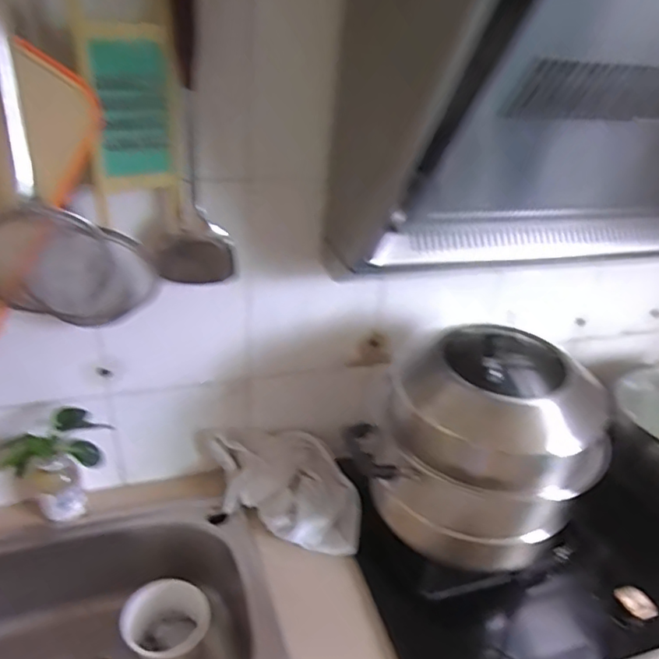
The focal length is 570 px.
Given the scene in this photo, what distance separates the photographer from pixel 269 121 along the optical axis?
2.276ft

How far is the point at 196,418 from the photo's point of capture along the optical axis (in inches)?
33.63

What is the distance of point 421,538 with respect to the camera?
2.485 feet

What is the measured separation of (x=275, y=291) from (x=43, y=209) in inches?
12.90

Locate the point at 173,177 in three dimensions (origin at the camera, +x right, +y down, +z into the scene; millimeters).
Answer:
(-178, -171, 674)

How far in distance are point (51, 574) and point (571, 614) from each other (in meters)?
1.12

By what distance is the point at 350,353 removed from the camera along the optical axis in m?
0.90

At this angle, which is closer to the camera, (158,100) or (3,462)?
(158,100)

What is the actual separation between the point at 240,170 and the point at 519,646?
1.25m

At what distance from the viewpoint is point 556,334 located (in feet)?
3.44

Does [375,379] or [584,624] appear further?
[584,624]

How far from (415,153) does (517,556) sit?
0.52m

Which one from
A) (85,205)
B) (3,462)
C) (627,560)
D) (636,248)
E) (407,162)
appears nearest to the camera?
(407,162)

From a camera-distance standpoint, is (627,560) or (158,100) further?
(627,560)

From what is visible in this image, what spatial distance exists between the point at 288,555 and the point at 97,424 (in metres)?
0.33

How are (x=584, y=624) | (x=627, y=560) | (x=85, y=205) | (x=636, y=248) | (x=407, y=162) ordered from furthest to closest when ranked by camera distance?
(x=584, y=624), (x=627, y=560), (x=636, y=248), (x=85, y=205), (x=407, y=162)

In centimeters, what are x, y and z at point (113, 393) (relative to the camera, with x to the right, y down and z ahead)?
(-31.3, 9.4, 82.5)

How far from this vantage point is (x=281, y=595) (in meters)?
0.77

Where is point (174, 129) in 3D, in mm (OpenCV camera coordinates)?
(-166, -212, 637)

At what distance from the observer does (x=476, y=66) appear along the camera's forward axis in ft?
1.59

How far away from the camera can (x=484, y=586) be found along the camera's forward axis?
0.78 metres

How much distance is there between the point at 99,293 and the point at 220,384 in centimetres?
25.2

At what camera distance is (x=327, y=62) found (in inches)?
27.51
